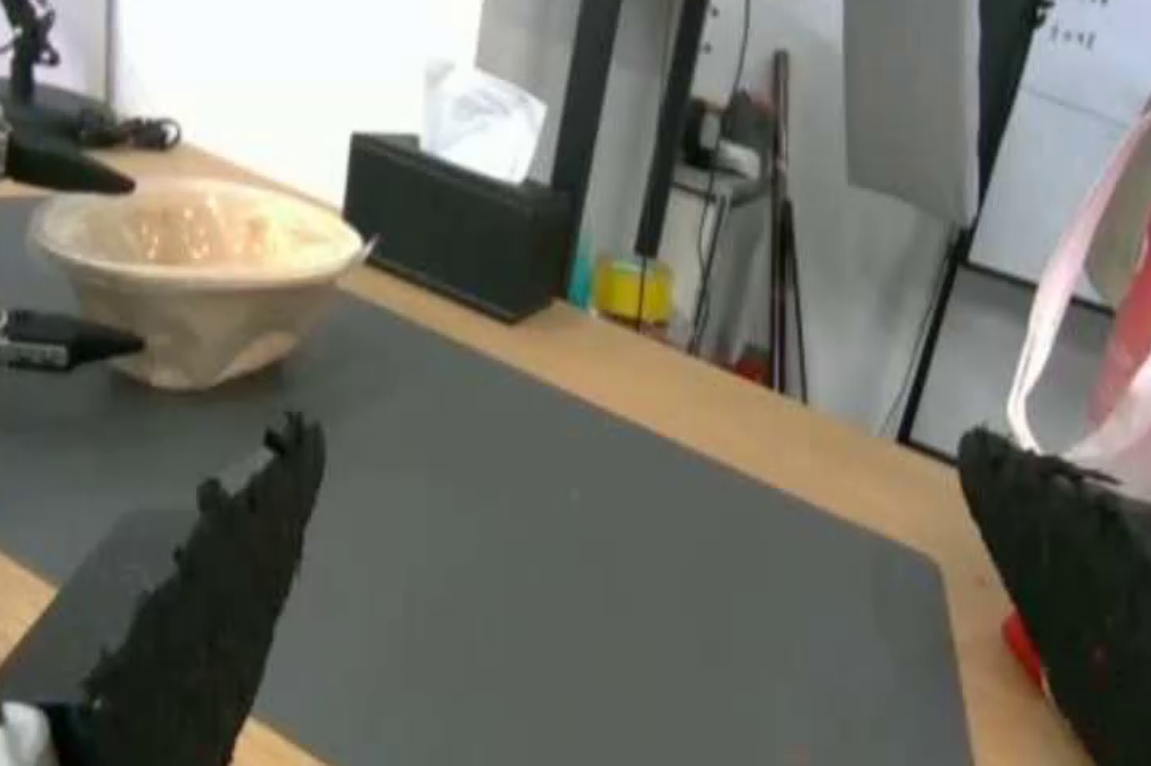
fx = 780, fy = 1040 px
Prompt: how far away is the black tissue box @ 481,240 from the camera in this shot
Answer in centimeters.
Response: 76.9

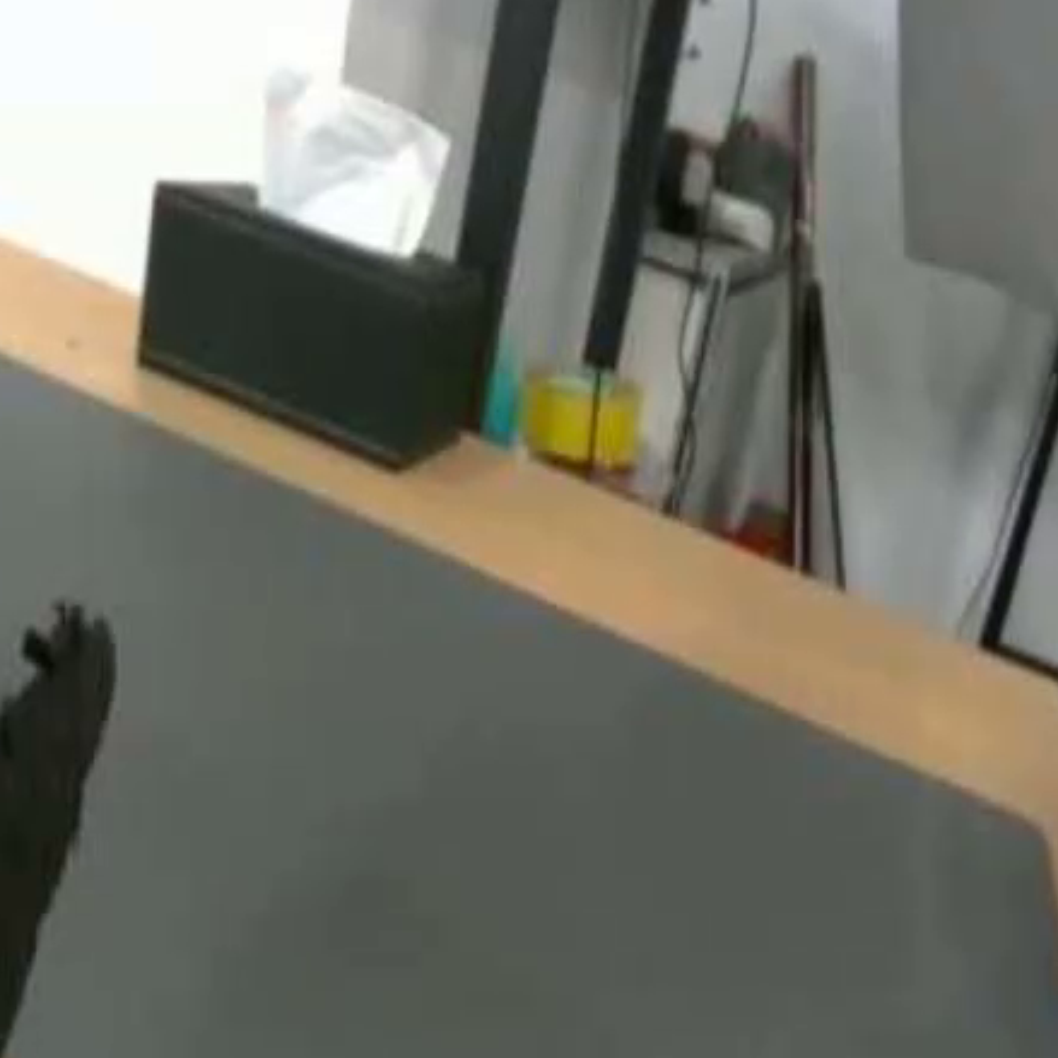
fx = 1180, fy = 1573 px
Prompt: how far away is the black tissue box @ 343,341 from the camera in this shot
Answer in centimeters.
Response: 77.1

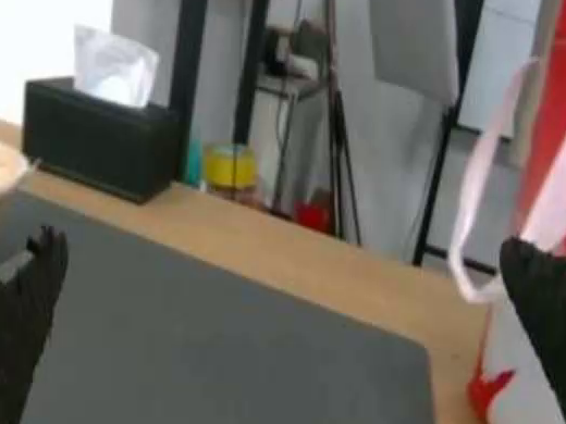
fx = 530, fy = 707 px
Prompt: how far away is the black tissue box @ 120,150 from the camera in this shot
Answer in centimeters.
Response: 76.9

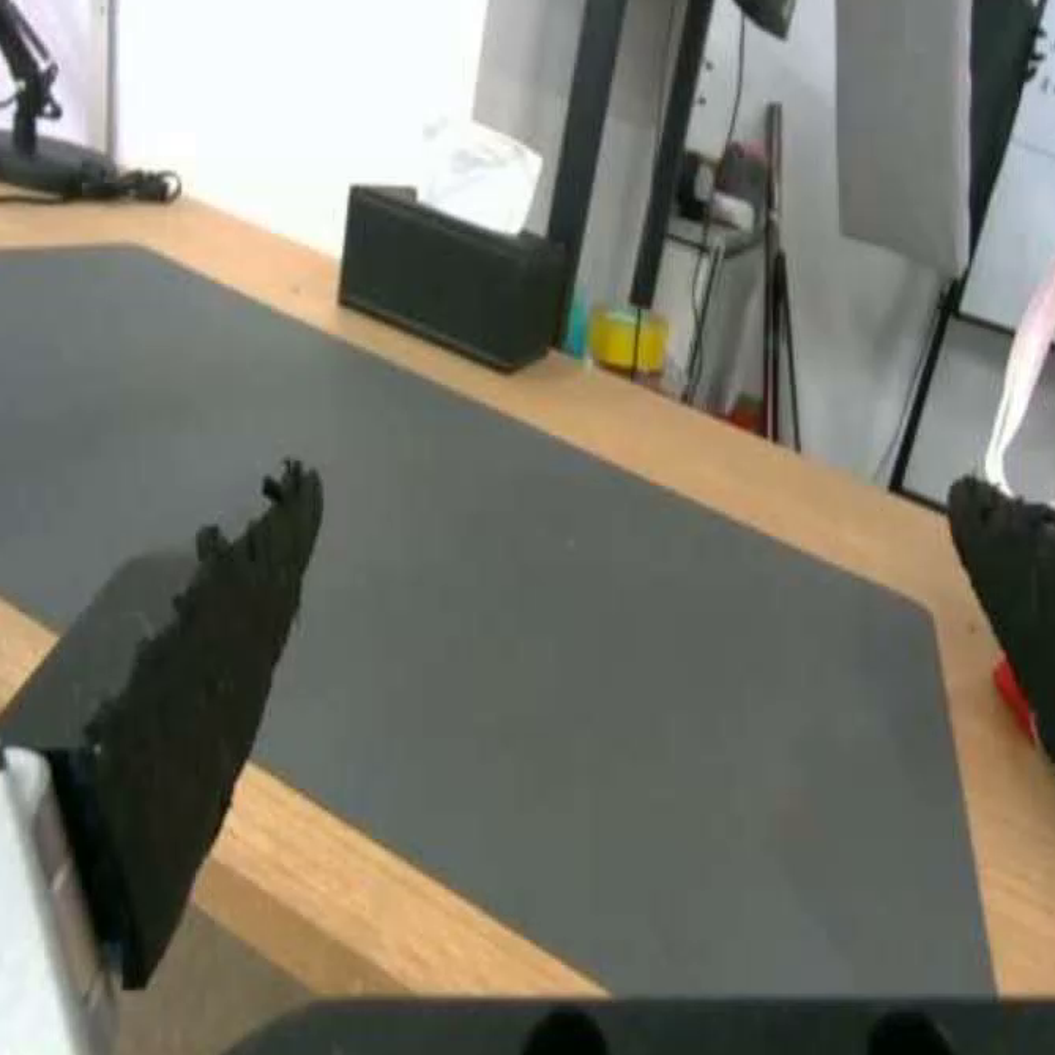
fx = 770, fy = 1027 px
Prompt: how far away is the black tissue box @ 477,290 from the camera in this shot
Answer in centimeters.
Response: 77.0

